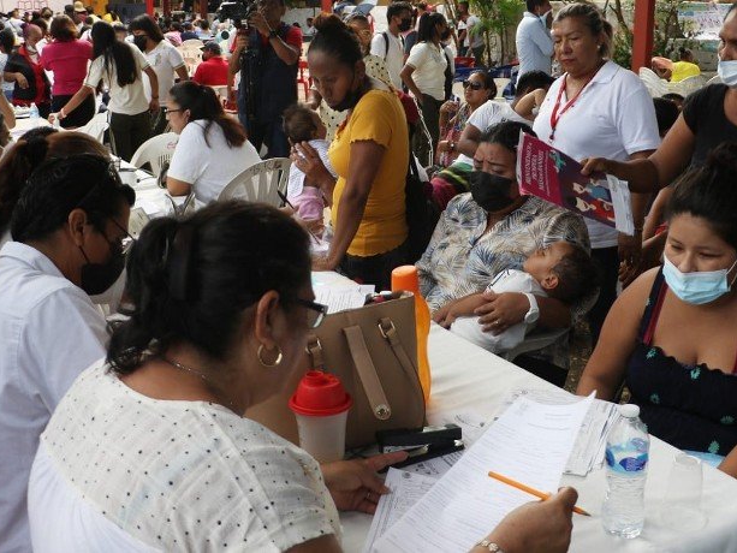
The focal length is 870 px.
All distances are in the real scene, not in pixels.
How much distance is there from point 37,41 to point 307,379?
1074 cm

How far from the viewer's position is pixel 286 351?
4.20 ft

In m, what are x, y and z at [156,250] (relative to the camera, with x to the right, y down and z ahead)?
(-0.30, -0.04, 1.25)

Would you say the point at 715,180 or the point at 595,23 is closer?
the point at 715,180

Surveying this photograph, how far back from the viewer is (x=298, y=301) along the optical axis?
1259mm

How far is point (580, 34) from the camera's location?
3211mm

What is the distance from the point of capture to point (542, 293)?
8.81 feet

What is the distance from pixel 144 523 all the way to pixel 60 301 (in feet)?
2.50

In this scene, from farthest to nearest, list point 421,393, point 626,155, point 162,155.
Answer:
point 162,155
point 626,155
point 421,393

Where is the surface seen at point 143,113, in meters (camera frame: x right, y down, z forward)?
(-1.90, -1.38, 7.40)

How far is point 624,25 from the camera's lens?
10.3 metres

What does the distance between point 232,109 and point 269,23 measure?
2.99 m

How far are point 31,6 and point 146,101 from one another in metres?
20.7

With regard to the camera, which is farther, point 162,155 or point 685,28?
point 685,28

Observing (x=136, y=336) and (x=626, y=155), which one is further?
(x=626, y=155)

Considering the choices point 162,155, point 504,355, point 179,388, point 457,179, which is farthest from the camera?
point 162,155

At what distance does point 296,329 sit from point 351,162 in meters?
1.94

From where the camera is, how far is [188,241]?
1213 millimetres

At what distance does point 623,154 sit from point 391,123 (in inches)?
34.6

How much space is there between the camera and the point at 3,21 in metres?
18.8

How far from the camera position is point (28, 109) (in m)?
8.36

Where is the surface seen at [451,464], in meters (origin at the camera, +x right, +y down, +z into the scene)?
(0.16, 0.37, 1.72)

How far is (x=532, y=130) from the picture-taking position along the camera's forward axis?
3135 mm
